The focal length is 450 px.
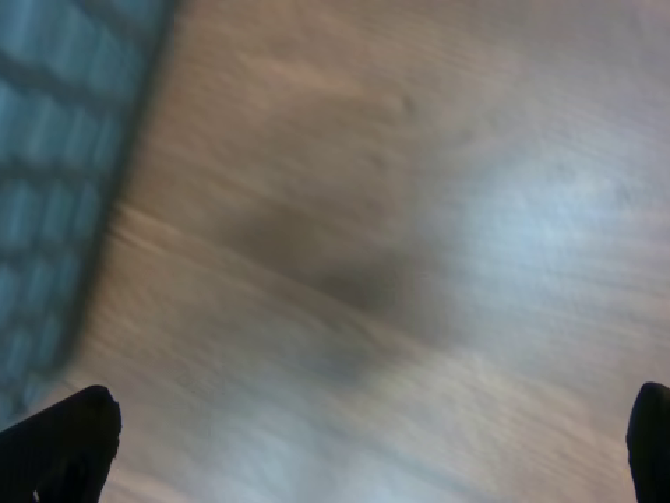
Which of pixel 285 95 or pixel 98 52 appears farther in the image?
pixel 285 95

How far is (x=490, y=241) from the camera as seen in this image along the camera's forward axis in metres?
0.254

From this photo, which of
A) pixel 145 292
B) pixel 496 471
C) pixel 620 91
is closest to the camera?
pixel 620 91

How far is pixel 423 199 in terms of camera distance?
0.258 metres

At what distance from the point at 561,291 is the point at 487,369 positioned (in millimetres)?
62

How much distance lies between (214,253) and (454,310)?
0.484 ft

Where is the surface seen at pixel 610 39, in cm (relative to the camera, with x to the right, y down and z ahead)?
(14.9, -11.4, 23.6)

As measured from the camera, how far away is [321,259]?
0.270m

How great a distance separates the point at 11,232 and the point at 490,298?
23.3cm

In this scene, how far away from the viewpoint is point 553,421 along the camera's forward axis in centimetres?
25.7

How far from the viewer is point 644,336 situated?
0.246 metres

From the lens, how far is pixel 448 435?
0.877ft

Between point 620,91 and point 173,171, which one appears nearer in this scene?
point 620,91

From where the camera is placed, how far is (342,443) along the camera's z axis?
0.911 ft

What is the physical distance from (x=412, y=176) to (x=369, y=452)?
0.550 ft

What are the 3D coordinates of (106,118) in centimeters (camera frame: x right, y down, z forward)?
(-10.9, -6.4, 22.2)

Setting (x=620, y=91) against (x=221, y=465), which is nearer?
(x=620, y=91)

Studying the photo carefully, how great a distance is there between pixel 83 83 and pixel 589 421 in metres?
0.311

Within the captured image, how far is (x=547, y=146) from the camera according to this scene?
0.246 m

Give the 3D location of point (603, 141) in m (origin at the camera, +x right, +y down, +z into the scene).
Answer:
(0.147, -0.060, 0.241)

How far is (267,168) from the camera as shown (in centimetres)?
27.0

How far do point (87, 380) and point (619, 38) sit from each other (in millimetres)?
377

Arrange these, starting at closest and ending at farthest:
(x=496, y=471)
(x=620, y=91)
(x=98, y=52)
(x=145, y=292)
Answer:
(x=98, y=52) < (x=620, y=91) < (x=496, y=471) < (x=145, y=292)
